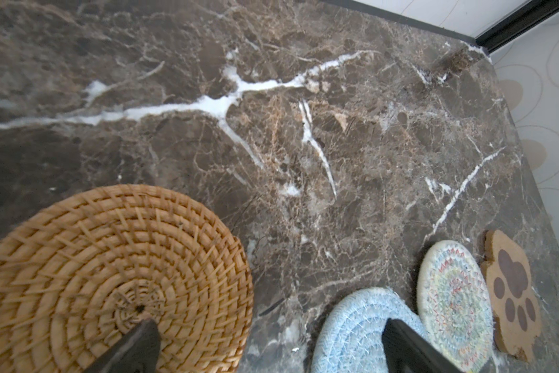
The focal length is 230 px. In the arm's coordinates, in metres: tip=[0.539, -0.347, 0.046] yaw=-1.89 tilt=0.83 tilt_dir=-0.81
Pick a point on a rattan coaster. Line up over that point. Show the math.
Rattan coaster: at (100, 292)
Where the gripper would land: (247, 322)
Error right in the image ≈ -0.064 m
Error up in the image ≈ 0.017 m
Image right, in the arm's axes = (cos(yaw), sin(yaw)) = (cos(-1.89), sin(-1.89)) = (-0.314, -0.949)
Image up, in the arm's axes = (-sin(yaw), cos(yaw)) = (0.949, -0.314)
Move = error right · image right + error up · image up = -0.064 · (-0.314, -0.949) + 0.017 · (0.949, -0.314) = (0.036, 0.055) m
New position = tip + move = (0.539, -0.347) + (0.036, 0.055) = (0.575, -0.292) m
Distance to move = √(0.036² + 0.055²) = 0.066 m
Lined up already (within 0.02 m)? 0.066 ≥ 0.02, so no
